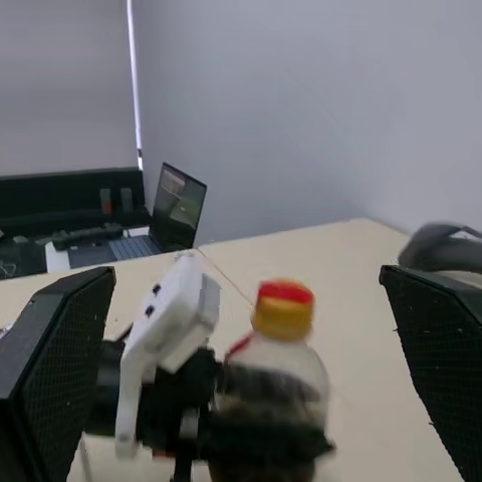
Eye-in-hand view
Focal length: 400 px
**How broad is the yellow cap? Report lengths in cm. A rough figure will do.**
Around 3 centimeters

